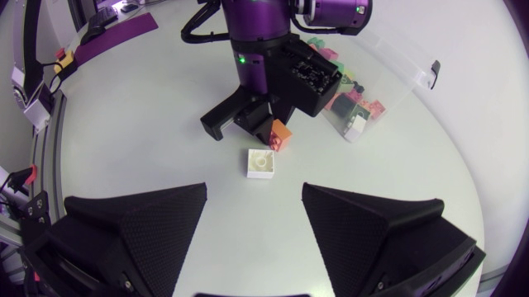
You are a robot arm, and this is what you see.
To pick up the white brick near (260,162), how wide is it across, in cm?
3.3
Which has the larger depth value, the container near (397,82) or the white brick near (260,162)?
white brick
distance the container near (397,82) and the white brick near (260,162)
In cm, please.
19.4
